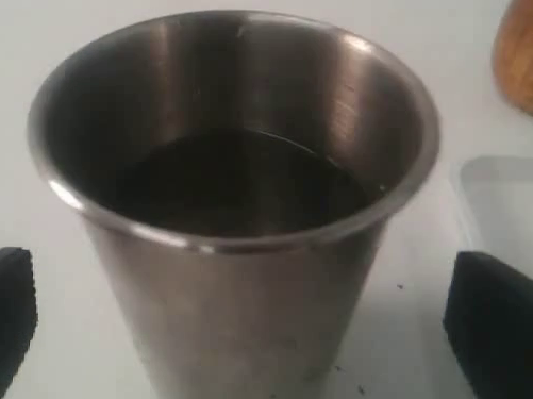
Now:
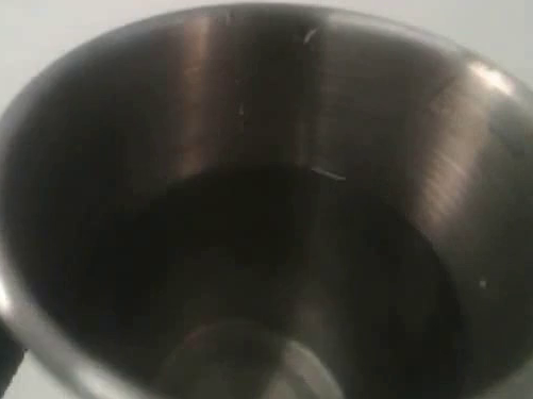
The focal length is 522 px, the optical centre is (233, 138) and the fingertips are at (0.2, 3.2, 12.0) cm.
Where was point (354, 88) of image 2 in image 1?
[277, 68]
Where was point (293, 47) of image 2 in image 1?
[231, 41]
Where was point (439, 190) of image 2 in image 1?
[342, 128]
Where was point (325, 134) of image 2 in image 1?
[259, 102]
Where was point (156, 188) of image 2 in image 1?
[145, 151]
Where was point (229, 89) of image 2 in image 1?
[188, 78]
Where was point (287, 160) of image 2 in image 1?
[235, 124]
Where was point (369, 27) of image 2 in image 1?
[279, 21]
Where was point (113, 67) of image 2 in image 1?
[104, 64]
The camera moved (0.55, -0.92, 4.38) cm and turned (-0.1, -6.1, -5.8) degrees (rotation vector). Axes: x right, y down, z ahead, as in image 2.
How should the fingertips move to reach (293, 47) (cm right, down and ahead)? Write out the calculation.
Same point in image 1: (231, 41)
Lens distortion: small
Corrected for the turn = (231, 41) rotated by (0.1, 6.1, 5.8) degrees = (297, 43)
Disparity in x = 297 - 293 = 4 px, too small to triangulate
Depth ~ 11.3 cm
Right of the camera = (x - centre x) * depth / focal length = (293 - 233) * 11.3 / 522 = 1.3 cm
Down from the camera = (y - centre y) * depth / focal length = (47 - 138) * 11.3 / 522 = -2.0 cm
From the fingertips = (right, down, depth) - fingertips = (1.3, -2.0, 11.3) - (0.2, 3.2, 12.0) = (1.1, -5.2, -0.7) cm
Would the fingertips close on that exact spot? no
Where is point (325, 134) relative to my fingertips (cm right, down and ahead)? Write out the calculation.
Same point in image 1: (259, 102)
Lens distortion: small
Corrected for the turn = (259, 102) rotated by (0.1, 6.1, 5.8) degrees = (319, 106)
Disparity in y = 106 - 134 = -28 px
Pixels from centre = 106 - 138 = -32 px
Depth = (focal length * move down - pixels from centre * move ahead) / disparity = (522 * (-0.92) - (-32) * 4.38) / (-28) = (-480.24 - (-140.16)) / (-28) = -340.08 / (-28) = 12.1 cm
Right of the camera = (x - centre x) * depth / focal length = (325 - 233) * 12.1 / 522 = 2.1 cm
Down from the camera = (y - centre y) * depth / focal length = (134 - 138) * 12.1 / 522 = -0.1 cm
From the fingertips = (right, down, depth) - fingertips = (2.1, -0.1, 12.1) - (0.2, 3.2, 12.0) = (1.9, -3.3, 0.1) cm
Would the fingertips close on that exact spot? no
